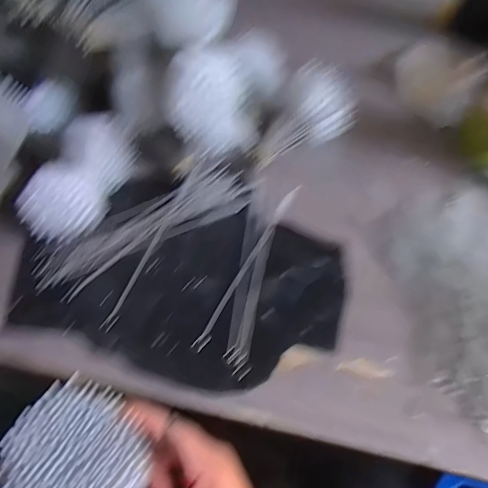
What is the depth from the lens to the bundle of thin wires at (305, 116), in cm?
53.2
